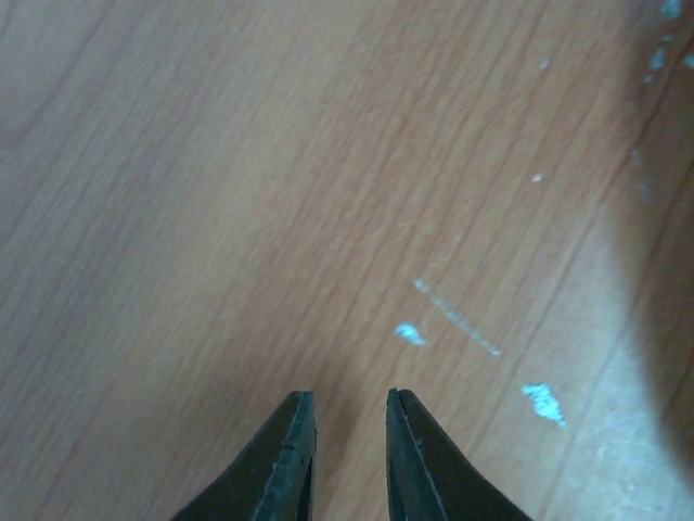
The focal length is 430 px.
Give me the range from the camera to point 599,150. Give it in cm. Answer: Approx. 11.4 centimeters.
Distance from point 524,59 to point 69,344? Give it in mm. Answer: Approx. 154 millimeters.
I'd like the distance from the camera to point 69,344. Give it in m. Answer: Approx. 0.122 meters.
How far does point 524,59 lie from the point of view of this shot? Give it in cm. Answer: Approx. 11.8 centimeters.
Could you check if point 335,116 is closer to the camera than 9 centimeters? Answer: No.
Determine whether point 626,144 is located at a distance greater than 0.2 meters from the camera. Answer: No.
